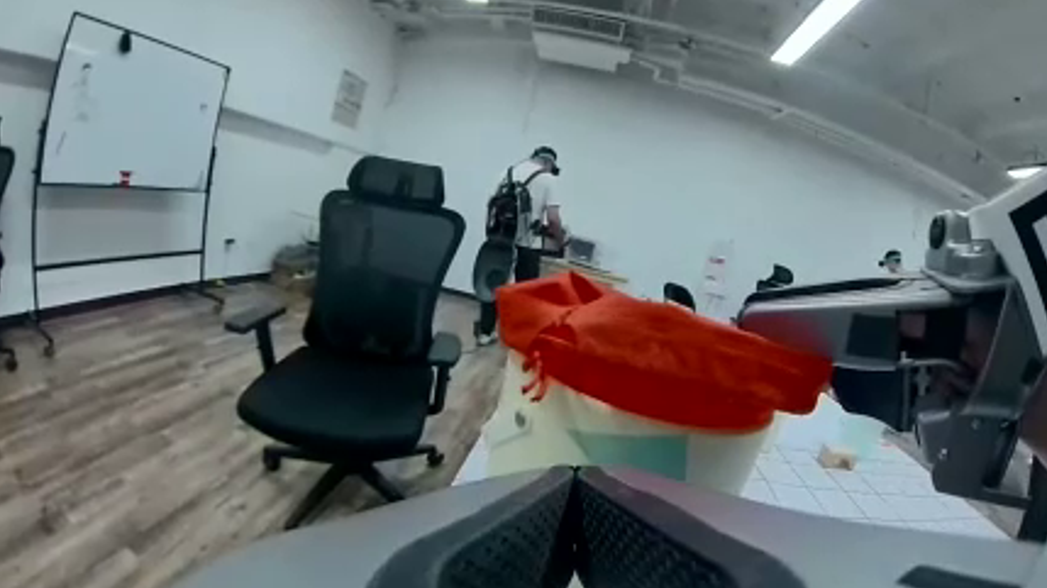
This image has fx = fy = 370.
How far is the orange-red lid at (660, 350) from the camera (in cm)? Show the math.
Actual span ≈ 4.8 cm
Edge pixels: (646, 415), (670, 306)
Span in the image = √((670 - 646)² + (415 - 306)²) = 112 px
Distance from the camera = focal length × actual span / span in the image = 370 × 4.8 / 112 = 15.9 cm
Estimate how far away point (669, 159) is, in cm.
390.2
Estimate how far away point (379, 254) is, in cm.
118.9
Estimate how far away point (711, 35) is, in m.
2.754
